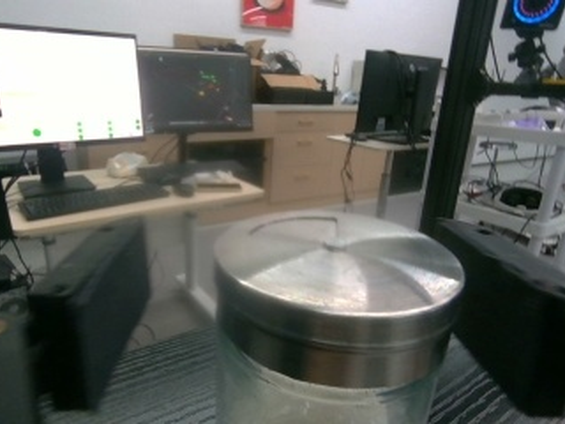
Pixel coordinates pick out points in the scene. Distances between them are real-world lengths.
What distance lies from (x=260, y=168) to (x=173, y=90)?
1.42m

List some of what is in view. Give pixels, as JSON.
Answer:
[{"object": "jar", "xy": [338, 292]}]

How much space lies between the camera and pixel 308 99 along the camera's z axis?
2.86m

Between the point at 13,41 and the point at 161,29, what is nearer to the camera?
the point at 13,41

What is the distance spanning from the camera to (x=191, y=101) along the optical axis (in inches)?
57.95

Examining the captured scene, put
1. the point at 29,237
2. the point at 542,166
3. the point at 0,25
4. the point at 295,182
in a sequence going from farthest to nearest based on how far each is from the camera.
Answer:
the point at 542,166 > the point at 295,182 > the point at 0,25 > the point at 29,237

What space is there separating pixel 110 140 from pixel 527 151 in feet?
12.12

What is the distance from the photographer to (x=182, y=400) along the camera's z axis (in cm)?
46.8

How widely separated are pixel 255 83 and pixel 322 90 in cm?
50.2

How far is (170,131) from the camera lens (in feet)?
4.81

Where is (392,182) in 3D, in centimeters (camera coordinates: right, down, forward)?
(96.5, -25.8, 348.7)

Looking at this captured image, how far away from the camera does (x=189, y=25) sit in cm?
268.5

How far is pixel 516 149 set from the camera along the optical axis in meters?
3.64

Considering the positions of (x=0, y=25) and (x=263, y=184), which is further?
(x=263, y=184)

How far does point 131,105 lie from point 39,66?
0.965 feet

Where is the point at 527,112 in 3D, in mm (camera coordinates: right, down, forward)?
(927, -380, 1538)

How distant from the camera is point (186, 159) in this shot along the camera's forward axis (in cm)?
166.5

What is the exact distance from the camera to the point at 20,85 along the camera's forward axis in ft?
3.52
